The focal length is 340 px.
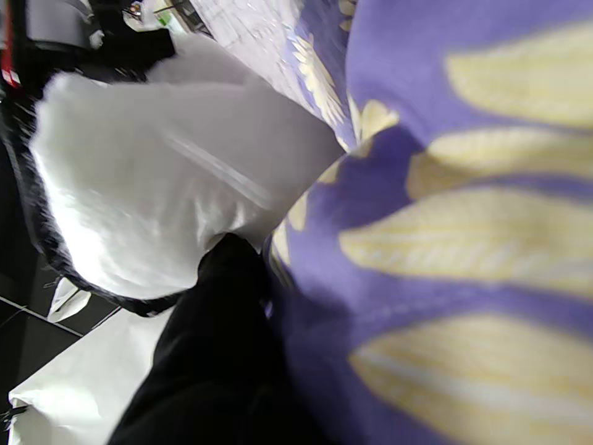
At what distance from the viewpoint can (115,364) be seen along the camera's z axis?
2.948ft

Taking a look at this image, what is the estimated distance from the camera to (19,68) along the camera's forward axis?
0.17m

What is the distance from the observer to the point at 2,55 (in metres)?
0.16

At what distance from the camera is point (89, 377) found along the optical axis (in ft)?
3.01

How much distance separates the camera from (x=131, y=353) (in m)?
0.89

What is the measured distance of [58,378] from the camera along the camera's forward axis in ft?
3.15

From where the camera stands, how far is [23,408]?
3.164 feet

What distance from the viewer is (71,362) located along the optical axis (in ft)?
3.17

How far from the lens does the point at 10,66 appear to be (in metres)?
0.17
